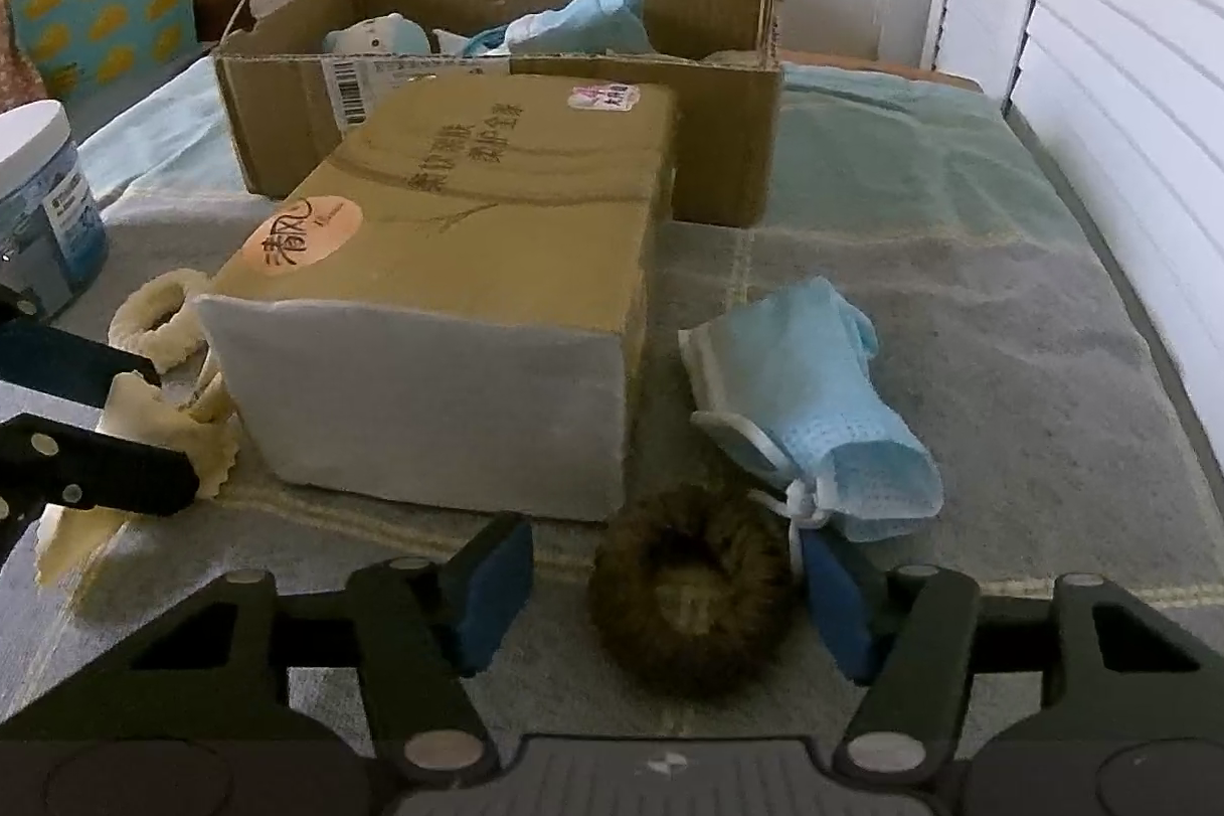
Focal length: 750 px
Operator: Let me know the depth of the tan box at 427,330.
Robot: ~5.4 in
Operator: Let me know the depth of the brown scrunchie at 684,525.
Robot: ~6.0 in
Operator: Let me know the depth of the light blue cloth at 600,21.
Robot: ~10.8 in
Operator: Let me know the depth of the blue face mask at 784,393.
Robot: ~6.5 in
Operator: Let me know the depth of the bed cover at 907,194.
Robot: ~11.6 in
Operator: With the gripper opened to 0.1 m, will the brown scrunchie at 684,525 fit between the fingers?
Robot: Yep
